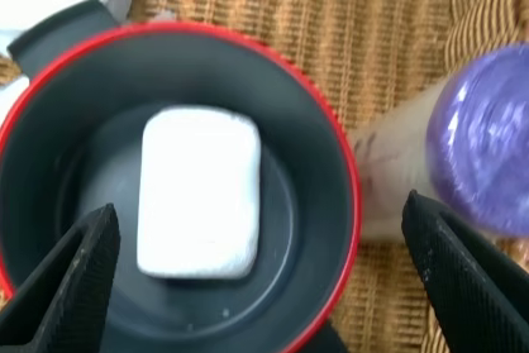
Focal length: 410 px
Am I right that the white block @ (198, 228) is wider than 100 mm?
[A] No
[B] Yes
-> A
Roughly how far is the purple-lidded cylinder @ (492, 143) from the white block @ (198, 228) in the actual scene?
[A] 112 mm
[B] 75 mm
[C] 248 mm
[D] 167 mm
-> A
So how far away from us is the white block @ (198, 228) in this picture?
[A] 84 mm
[B] 178 mm
-> B
Give me a length estimate for the white block @ (198, 228).
[A] 108 mm
[B] 75 mm
[C] 154 mm
-> B
